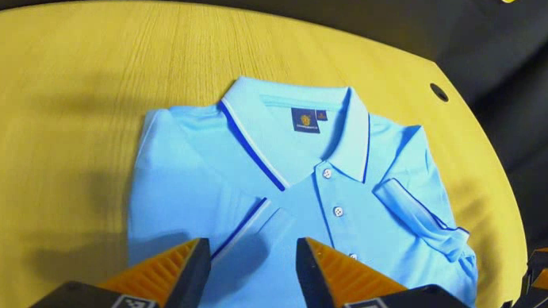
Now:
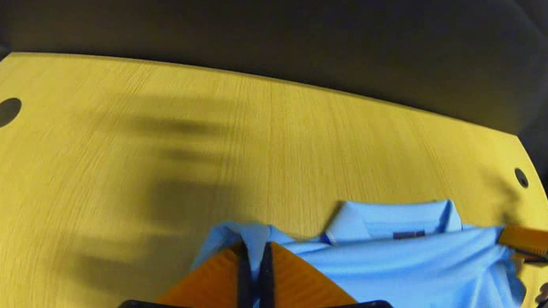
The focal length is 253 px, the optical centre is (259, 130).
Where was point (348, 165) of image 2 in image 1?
[246, 62]
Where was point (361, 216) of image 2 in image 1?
[255, 89]
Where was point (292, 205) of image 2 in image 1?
[192, 90]
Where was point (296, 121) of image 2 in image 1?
[198, 33]
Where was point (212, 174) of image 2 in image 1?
[123, 72]
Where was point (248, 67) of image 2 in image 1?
out of view
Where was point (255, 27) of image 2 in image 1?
out of view
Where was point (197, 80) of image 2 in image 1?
[114, 11]
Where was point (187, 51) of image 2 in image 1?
out of view
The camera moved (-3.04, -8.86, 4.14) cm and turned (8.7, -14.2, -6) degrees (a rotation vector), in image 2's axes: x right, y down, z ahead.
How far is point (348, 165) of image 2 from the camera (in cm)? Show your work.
In image 1: (246, 62)
Lens distortion: too large to triangulate
Depth ≈ 26.1 cm
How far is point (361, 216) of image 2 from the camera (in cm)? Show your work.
In image 1: (255, 89)
Lens distortion: too large to triangulate
Depth ≈ 21.2 cm
